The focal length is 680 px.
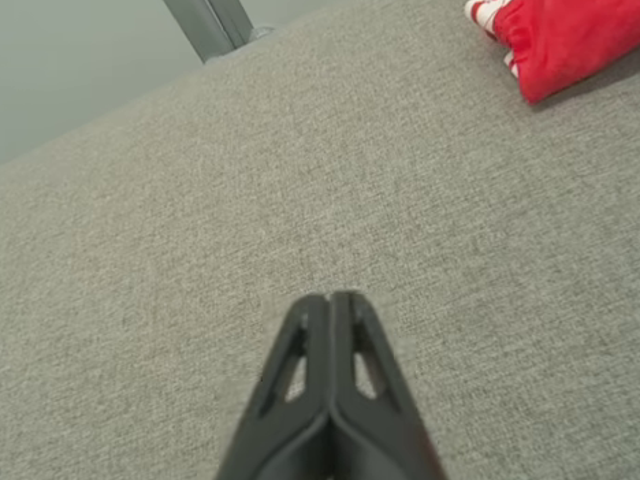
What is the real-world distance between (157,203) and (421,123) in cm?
12.6

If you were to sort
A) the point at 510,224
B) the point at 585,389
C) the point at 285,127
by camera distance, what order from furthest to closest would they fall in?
the point at 285,127 → the point at 510,224 → the point at 585,389

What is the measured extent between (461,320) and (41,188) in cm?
27.9

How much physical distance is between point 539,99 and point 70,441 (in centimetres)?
20.5

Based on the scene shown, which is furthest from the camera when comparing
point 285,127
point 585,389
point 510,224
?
point 285,127

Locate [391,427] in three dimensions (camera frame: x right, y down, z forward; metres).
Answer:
(0.008, 0.021, 0.075)

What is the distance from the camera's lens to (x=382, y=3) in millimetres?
374

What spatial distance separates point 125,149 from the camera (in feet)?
1.23

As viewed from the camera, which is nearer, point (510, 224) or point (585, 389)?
point (585, 389)

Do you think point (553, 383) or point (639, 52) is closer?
point (553, 383)

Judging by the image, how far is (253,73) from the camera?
0.38 meters

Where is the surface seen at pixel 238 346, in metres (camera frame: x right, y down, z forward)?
(-0.028, 0.036, 0.228)

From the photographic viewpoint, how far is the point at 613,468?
15.9cm

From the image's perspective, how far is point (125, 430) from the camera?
0.22 meters

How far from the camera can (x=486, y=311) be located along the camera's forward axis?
0.20 m

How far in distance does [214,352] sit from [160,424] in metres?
0.03

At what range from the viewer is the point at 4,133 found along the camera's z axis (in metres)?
0.78

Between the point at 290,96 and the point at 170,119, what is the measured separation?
0.275ft

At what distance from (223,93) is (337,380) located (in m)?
0.31

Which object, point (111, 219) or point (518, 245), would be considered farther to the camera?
point (111, 219)

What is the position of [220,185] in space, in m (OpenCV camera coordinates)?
(-0.044, -0.024, 0.299)

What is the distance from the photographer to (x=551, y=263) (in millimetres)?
201

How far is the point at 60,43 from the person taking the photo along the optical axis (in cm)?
72.2
